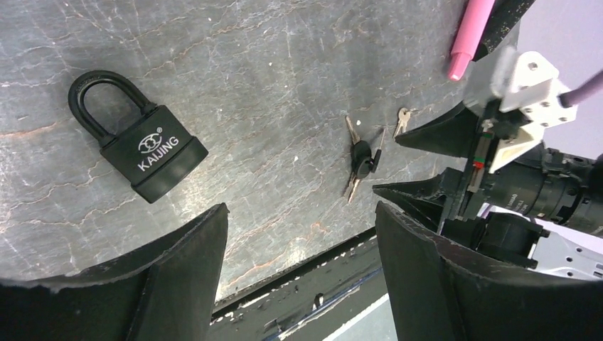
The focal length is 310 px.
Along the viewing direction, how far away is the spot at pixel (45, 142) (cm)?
The spot at pixel (45, 142) sits about 19.4 cm away.
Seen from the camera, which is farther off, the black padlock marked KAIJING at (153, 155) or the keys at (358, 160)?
Probably the keys.
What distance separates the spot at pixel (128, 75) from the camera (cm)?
About 21.4 cm from the camera.
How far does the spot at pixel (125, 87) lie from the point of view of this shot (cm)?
The camera is 20.3 cm from the spot at pixel (125, 87).
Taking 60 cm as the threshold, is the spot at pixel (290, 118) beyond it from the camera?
No.
